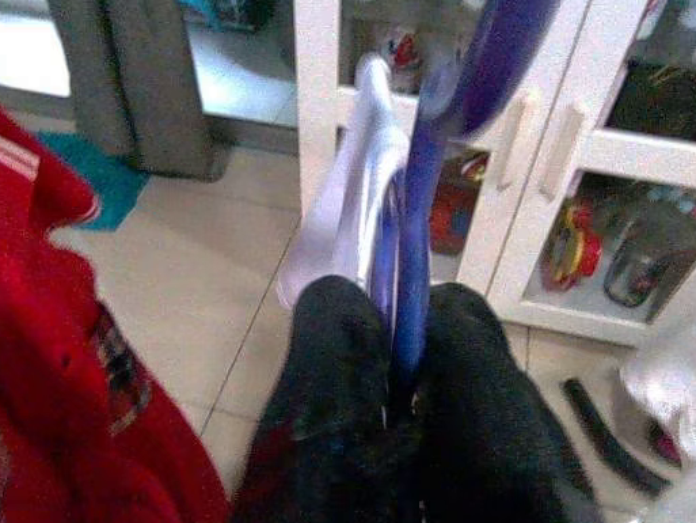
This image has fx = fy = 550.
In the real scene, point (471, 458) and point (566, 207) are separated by 890 mm, point to point.
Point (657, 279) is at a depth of 929 mm.
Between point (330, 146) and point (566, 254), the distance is 450 mm.
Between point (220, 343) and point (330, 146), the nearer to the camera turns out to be point (330, 146).
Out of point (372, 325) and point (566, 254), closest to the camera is point (372, 325).
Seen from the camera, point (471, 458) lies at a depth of 61 mm.
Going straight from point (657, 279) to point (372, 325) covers 1002 mm.
